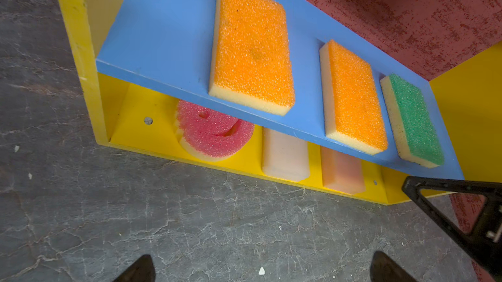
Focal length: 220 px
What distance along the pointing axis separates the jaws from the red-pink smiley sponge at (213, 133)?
182 millimetres.
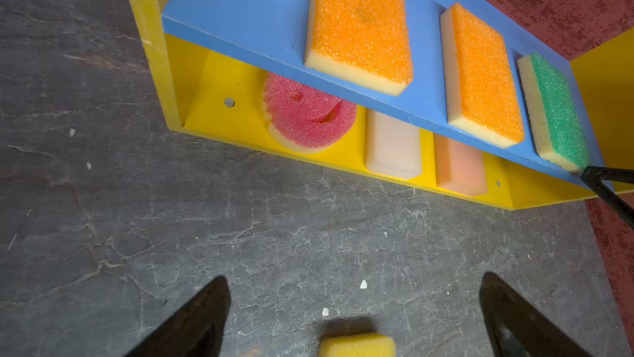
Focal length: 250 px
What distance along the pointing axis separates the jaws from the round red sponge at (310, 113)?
182 millimetres.
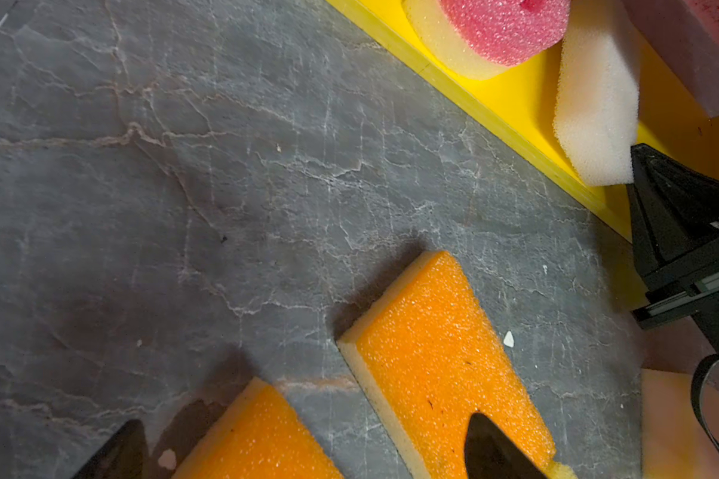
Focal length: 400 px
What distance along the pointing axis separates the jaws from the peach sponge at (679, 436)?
115 millimetres.
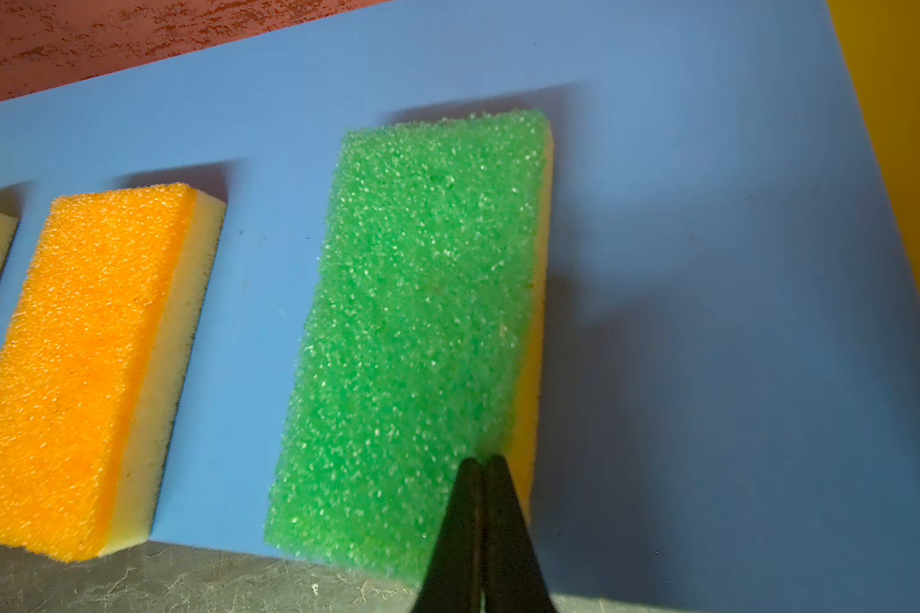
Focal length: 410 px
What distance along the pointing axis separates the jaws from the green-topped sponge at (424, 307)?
31 millimetres.
